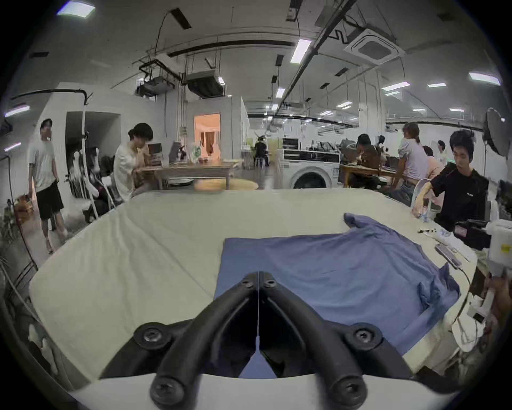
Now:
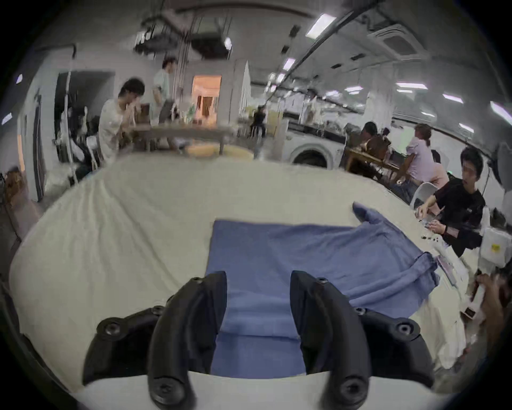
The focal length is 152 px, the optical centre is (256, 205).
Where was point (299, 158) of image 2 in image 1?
[299, 182]
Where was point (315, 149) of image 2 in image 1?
[312, 171]
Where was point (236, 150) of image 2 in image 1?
[241, 182]
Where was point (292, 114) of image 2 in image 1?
[291, 140]
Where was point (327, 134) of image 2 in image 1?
[321, 156]
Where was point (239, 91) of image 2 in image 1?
[238, 125]
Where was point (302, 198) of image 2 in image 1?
[298, 217]
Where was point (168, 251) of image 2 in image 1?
[190, 262]
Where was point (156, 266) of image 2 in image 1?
[180, 272]
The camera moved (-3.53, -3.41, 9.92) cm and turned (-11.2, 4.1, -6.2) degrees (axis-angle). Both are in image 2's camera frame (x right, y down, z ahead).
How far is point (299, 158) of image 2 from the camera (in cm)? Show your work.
Same point in image 1: (299, 182)
Lens distortion: small
Corrected for the turn = (299, 182) rotated by (11.2, -4.1, 6.2) degrees = (293, 156)
Disparity in x = 293 - 299 = -6 px, too small to triangulate
Depth by eye ~ 128.6 cm
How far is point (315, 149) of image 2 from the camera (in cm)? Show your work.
Same point in image 1: (312, 171)
Lens distortion: too large to triangulate
Depth by eye ~ 122.0 cm
